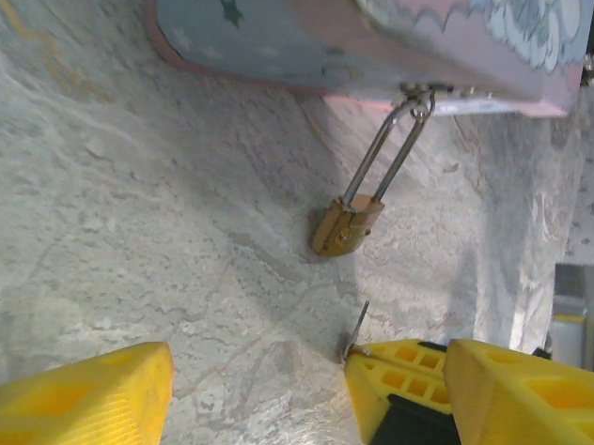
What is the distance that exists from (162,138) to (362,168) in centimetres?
7.2

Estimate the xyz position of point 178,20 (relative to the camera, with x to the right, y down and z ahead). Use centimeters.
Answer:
(-3.0, -5.1, 9.3)

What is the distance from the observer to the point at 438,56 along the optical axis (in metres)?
0.079

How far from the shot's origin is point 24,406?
6.4 cm

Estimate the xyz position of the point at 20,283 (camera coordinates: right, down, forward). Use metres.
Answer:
(-0.071, 0.016, 0.095)

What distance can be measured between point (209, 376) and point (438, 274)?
0.615ft

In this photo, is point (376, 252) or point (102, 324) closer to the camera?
point (102, 324)

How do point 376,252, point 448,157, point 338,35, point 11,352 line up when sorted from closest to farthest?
point 338,35, point 11,352, point 376,252, point 448,157

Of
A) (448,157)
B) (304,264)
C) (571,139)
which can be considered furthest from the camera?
(571,139)

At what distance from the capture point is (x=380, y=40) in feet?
0.228

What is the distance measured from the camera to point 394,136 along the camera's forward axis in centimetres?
20.1

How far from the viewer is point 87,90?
98 millimetres

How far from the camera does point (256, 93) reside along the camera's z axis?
135mm

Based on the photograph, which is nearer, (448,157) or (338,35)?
(338,35)

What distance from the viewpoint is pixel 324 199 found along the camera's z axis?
0.170 m

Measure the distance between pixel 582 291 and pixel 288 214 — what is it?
0.364 feet

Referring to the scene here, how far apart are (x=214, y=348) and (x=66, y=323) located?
5.4cm

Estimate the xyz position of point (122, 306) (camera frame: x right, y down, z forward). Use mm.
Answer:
(-54, 26, 114)

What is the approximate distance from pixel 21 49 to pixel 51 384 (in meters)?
0.077

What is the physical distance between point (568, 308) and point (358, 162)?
104 mm

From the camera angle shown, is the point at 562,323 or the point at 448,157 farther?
the point at 448,157

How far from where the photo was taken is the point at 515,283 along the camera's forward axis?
16.21 inches

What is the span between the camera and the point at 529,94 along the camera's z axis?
4.87 inches
